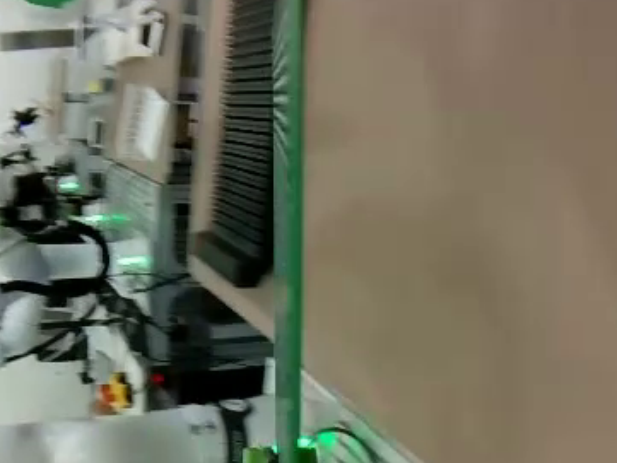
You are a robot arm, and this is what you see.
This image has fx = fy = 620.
1. Roughly how far is the surface at (123, 110) from the surface at (434, 450) in the actual scene?
Options: 23.2 in | 74.1 in | 50.4 in | 34.2 in
74.1 in
2. camera to the surface at (434, 450) longer than camera to the surface at (123, 110)?
Options: No | Yes
No
3. Estimate the distance that separates the surface at (423, 322) and the surface at (327, 439).
Options: 9.6 in | 18.5 in
18.5 in
4. Please report the distance between the lens and the surface at (423, 322).
Options: 28.3 in | 18.7 in | 12.4 in | 42.8 in
18.7 in
